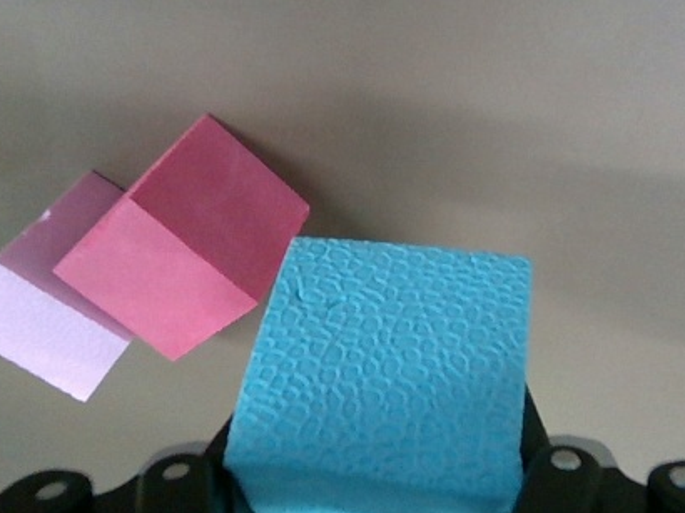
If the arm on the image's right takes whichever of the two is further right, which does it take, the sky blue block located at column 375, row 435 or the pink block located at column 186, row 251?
The sky blue block.
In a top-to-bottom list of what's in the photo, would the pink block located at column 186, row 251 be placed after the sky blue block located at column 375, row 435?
No.
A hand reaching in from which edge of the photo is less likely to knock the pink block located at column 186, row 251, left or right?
Right.
